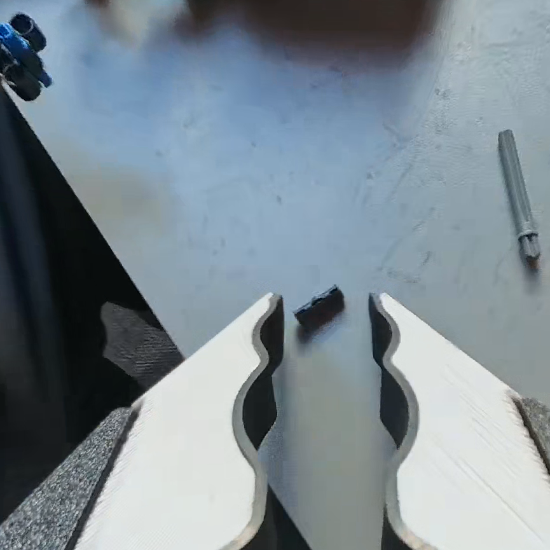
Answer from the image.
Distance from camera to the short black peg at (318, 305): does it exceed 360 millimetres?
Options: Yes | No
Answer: No
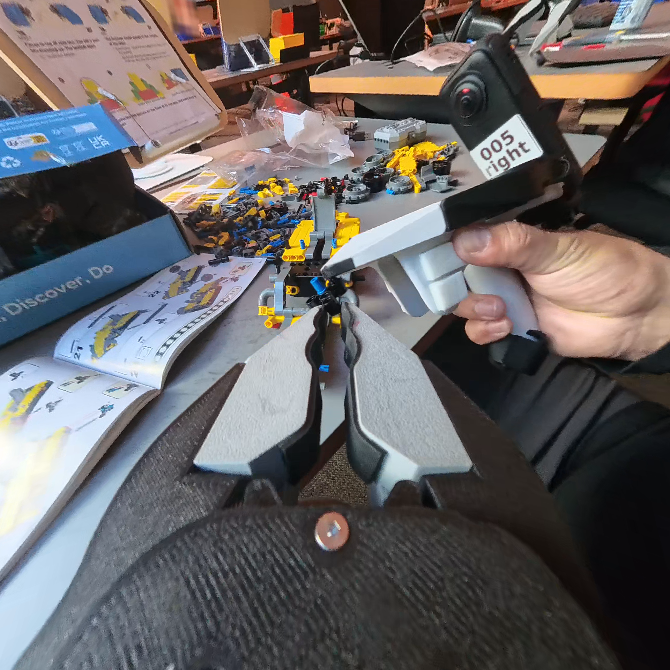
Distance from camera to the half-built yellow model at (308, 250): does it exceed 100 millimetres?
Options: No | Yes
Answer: Yes
